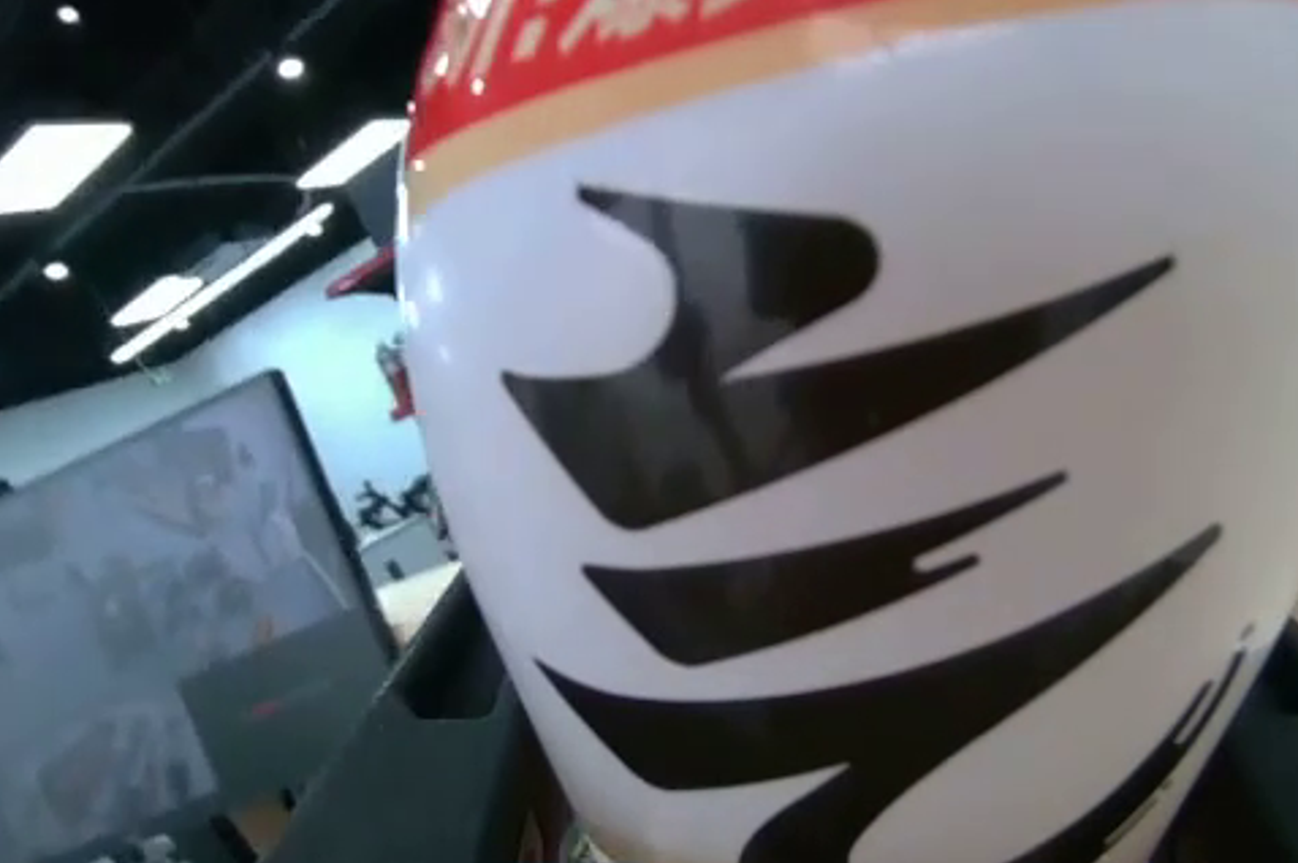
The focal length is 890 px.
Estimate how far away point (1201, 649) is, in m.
0.062
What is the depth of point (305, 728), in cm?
63.8
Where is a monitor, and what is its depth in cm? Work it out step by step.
Pixel: (150, 644)
Endpoints: (31, 484), (166, 828)
Apparent size = √((166 − 31)² + (828 − 484)²) = 370 px
Actual size ≈ 27.5 cm
Distance = focal length × actual size ÷ apparent size = 890 × 27.5 ÷ 370 = 66.1 cm
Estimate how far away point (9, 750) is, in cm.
66.1
